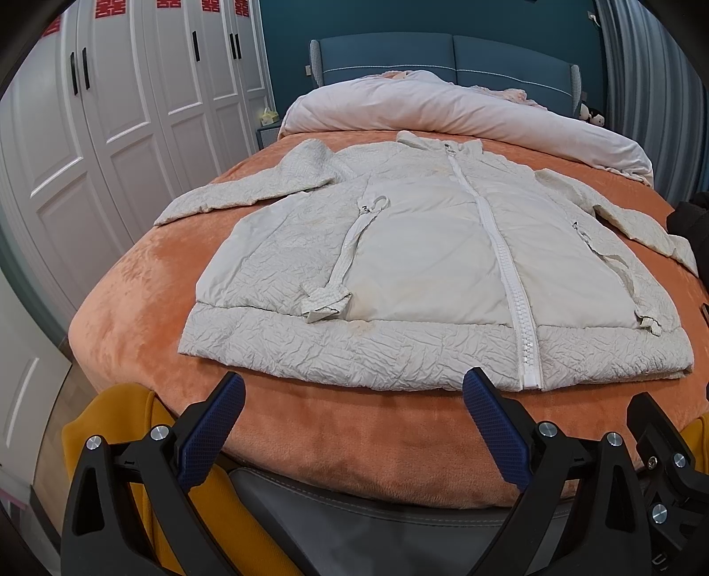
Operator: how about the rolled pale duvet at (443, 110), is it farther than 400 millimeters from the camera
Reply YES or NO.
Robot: YES.
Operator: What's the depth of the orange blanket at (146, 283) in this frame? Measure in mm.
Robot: 325 millimeters.
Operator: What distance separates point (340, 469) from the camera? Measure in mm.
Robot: Somewhere near 156 millimeters.
